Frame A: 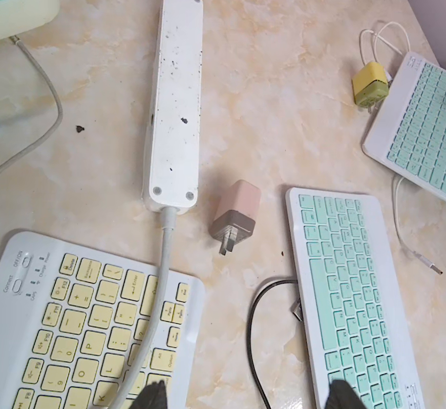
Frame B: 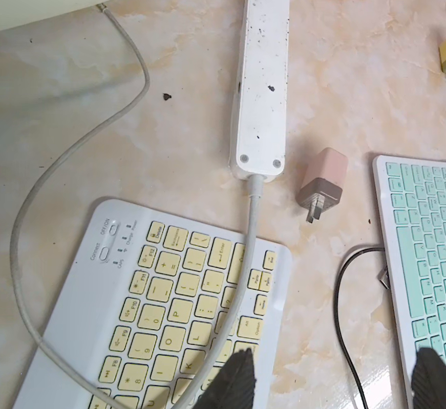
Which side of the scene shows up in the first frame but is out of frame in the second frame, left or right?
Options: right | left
right
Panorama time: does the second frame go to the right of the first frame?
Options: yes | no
no
